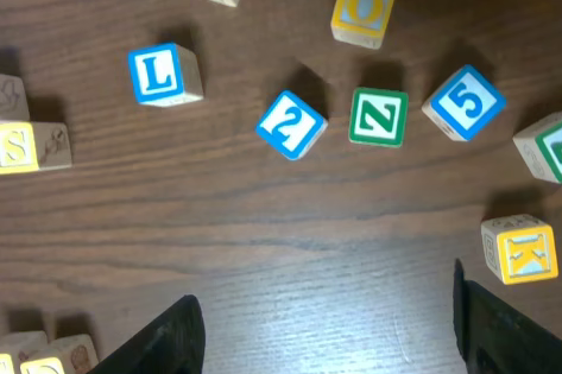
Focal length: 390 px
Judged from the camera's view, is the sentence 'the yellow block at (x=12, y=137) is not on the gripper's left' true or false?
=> False
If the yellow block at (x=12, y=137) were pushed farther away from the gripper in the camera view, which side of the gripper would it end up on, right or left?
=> Left
